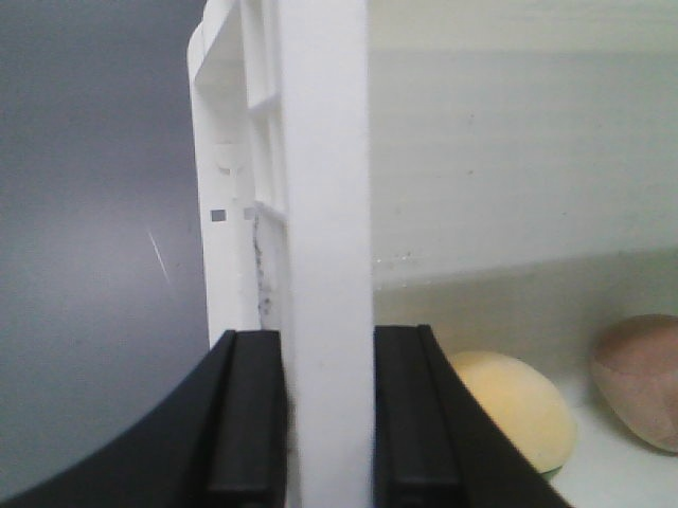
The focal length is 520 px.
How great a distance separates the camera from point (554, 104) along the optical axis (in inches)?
14.85

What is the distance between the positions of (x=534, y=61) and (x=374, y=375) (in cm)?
34.6

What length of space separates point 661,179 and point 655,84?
0.239 feet

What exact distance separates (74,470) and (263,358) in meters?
0.038

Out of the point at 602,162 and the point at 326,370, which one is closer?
the point at 326,370

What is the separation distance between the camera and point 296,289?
3.38 inches

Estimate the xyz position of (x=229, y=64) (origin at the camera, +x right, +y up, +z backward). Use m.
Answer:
(-0.041, 0.073, -0.230)

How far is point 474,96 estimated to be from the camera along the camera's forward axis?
1.182 feet

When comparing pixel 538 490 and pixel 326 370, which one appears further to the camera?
pixel 326 370

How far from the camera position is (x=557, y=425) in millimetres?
286

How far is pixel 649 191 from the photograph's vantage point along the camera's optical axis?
0.405 m

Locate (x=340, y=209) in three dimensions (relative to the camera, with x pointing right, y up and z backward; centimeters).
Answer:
(0.3, 0.4, -8.5)

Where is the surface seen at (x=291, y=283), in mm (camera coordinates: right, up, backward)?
(-5, -9, -87)

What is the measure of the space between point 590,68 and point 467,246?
0.162m

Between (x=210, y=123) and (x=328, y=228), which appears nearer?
(x=328, y=228)

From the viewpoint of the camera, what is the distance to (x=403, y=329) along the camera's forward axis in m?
0.103

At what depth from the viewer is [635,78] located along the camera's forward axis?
15.53 inches

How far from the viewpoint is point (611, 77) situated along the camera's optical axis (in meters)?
0.390

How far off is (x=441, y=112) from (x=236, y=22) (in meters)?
0.216

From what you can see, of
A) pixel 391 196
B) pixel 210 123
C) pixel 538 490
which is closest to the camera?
pixel 538 490

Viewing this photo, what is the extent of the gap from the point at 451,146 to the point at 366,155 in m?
0.288

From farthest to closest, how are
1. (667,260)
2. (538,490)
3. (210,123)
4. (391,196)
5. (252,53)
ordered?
(667,260), (391,196), (210,123), (252,53), (538,490)

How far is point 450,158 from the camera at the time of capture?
1.177 feet
